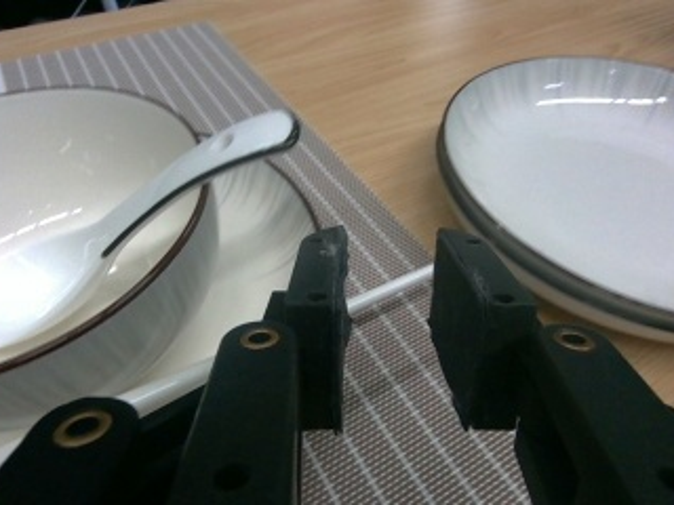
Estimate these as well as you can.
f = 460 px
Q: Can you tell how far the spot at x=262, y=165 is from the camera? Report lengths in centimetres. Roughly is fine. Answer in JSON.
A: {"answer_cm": 20}
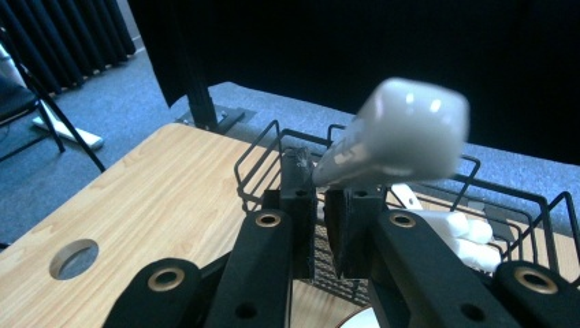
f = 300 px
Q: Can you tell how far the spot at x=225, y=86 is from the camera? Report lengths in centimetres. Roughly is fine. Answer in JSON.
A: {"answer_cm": 181}
